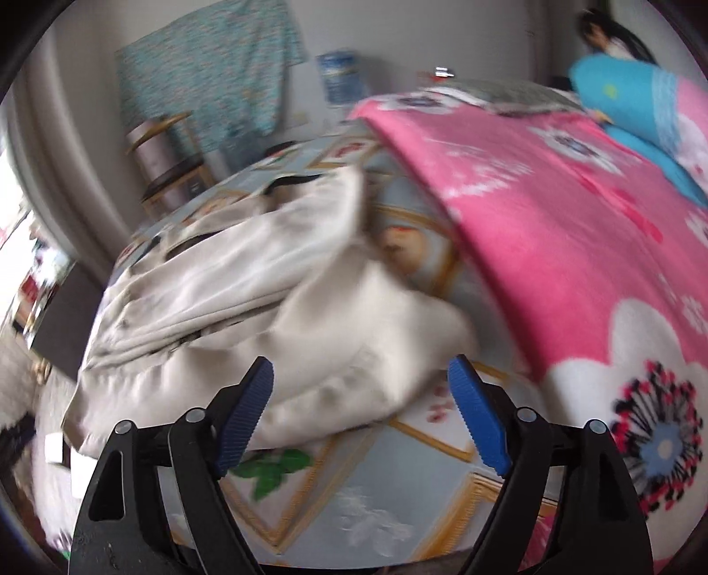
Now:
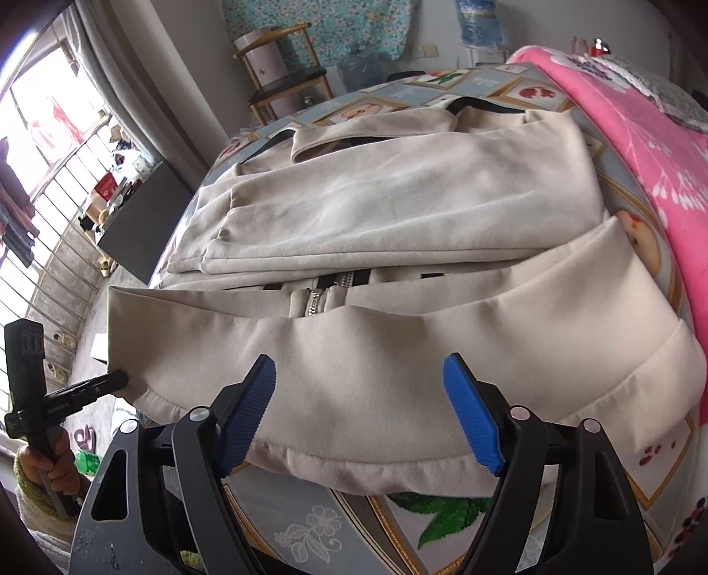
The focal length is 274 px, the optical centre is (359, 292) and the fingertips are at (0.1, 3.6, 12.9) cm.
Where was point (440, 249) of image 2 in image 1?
[236, 304]
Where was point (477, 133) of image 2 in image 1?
[281, 208]
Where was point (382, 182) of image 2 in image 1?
[212, 267]
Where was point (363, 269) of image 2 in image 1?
[199, 329]
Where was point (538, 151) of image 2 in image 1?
[324, 208]
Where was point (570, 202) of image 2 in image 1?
[328, 243]
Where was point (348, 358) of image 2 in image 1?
[186, 380]
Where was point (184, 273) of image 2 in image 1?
[101, 354]
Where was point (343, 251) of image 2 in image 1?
[185, 319]
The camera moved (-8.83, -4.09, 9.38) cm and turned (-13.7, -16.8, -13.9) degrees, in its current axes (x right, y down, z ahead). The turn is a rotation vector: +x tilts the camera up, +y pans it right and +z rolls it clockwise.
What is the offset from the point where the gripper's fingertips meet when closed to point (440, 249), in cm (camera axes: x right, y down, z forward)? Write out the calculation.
Same point in image 1: (236, 304)
Lens distortion: too large to triangulate
Estimated depth: about 16.4 cm
Right of the camera: about 5.0 cm
Down from the camera: about -2.7 cm
From the fingertips = (right, down, depth) - fingertips = (5.0, -2.7, 16.4) - (0.1, 3.6, 12.9) = (4.9, -6.3, 3.5) cm
Would the fingertips close on that exact spot? no
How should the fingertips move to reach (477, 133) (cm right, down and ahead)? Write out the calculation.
Same point in image 1: (281, 208)
Lens distortion: too large to triangulate
Estimated depth: about 22.1 cm
Right of the camera: about 11.8 cm
Down from the camera: about -15.9 cm
From the fingertips = (right, down, depth) - fingertips = (11.8, -15.9, 22.1) - (0.1, 3.6, 12.9) = (11.7, -19.5, 9.2) cm
Would the fingertips close on that exact spot? no
